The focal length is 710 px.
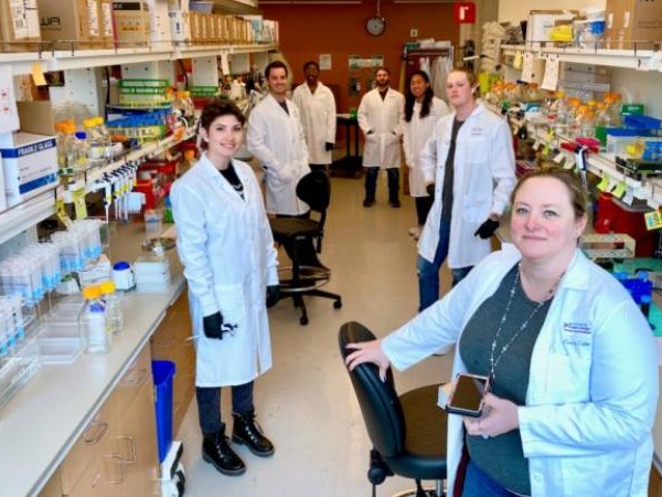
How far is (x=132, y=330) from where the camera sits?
266 cm

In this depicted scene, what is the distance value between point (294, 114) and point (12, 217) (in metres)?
3.93

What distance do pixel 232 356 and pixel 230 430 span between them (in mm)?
693

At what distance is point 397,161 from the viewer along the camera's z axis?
817 centimetres

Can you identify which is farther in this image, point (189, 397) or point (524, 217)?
point (189, 397)

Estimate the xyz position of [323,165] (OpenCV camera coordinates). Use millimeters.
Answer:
(-83, -990, 8430)

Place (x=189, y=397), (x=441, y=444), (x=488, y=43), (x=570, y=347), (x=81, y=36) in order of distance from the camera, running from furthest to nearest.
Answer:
(x=488, y=43)
(x=189, y=397)
(x=81, y=36)
(x=441, y=444)
(x=570, y=347)

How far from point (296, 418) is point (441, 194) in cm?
152

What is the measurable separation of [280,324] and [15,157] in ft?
9.26

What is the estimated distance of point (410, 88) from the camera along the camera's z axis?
726 centimetres

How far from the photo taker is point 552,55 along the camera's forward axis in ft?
13.0

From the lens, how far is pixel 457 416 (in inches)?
76.3

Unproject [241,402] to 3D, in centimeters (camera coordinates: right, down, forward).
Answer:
(-41, 70, 326)

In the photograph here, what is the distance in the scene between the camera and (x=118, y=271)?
3050mm

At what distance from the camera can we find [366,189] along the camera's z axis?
8.36m

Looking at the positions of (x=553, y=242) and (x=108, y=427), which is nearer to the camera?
(x=553, y=242)

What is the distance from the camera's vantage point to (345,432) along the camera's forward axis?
11.4ft

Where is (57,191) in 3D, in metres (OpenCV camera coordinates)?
(-0.95, -0.20, 2.51)

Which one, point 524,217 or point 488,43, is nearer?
point 524,217

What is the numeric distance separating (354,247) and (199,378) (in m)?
3.74

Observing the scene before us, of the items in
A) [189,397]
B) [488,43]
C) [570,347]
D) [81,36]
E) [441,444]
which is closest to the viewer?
[570,347]

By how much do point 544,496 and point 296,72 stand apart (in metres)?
11.6

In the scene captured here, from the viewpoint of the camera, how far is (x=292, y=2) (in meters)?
12.1
